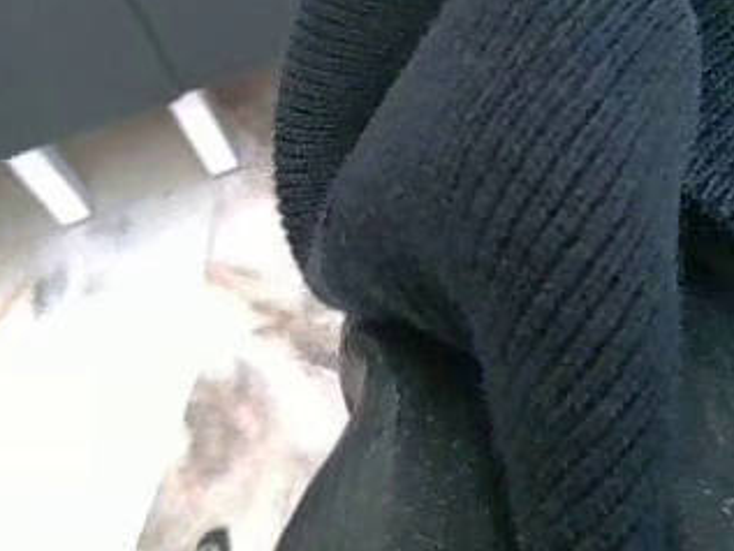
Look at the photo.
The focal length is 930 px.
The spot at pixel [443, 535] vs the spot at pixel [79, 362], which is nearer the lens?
spot at pixel [443, 535]
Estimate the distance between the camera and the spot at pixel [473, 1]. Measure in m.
0.064
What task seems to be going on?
Handling a piece of fabric
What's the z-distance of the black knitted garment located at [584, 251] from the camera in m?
0.055
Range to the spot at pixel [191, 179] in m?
1.129
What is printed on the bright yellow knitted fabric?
The knitted fabric is dark grey or black, not bright yellow, and no print is visible on it.
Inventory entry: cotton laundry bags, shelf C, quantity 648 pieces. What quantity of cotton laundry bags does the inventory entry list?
The entry lists 648 pieces.
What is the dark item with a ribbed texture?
Knitted fabric, perhaps a garment
